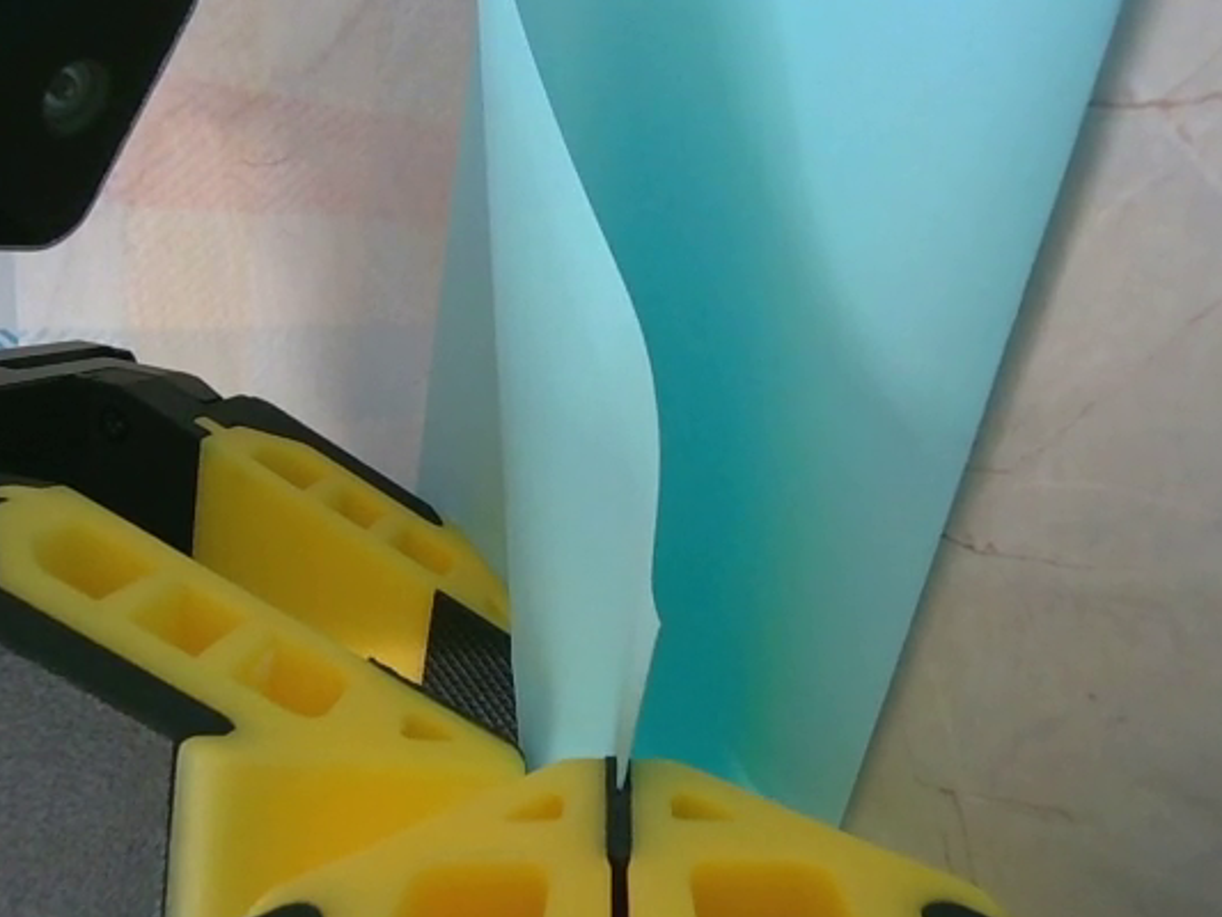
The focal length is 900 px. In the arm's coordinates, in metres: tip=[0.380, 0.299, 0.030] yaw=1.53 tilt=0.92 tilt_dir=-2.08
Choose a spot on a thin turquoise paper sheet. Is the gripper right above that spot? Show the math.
Thin turquoise paper sheet: at (792, 127)
Where the gripper would land: (736, 761)
Error right in the picture ≈ 0.009 m
Error up in the picture ≈ 0.068 m
Picture right, in the arm's axes = (cos(yaw), sin(yaw)) = (cos(1.53), sin(1.53)) = (0.041, 0.999)
Picture up, in the arm's axes = (-sin(yaw), cos(yaw)) = (-0.999, 0.041)
Move = error right * picture right + error up * picture up = 0.009 * (0.041, 0.999) + 0.068 * (-0.999, 0.041) = (-0.068, 0.012) m
New position = tip + move = (0.380, 0.299) + (-0.068, 0.012) = (0.312, 0.311) m
Length of the move = sqrt((-0.068)^2 + 0.012^2) = 0.069 m
Lined up (within 0.02 m)? 0.069 >= 0.02, so no
